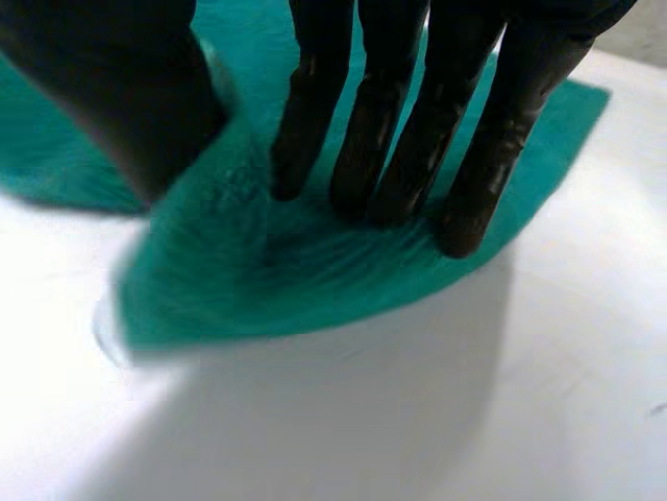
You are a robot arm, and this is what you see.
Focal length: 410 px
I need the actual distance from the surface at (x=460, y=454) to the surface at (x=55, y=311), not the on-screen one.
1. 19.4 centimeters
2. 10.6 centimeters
2
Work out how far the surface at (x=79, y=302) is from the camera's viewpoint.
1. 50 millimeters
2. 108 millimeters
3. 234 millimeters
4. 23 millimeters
2
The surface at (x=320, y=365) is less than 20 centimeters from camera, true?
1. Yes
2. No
1
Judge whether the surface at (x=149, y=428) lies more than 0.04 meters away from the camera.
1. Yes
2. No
1
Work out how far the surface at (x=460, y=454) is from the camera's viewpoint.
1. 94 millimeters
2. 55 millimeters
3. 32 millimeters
1
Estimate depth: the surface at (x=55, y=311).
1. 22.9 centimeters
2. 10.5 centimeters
2
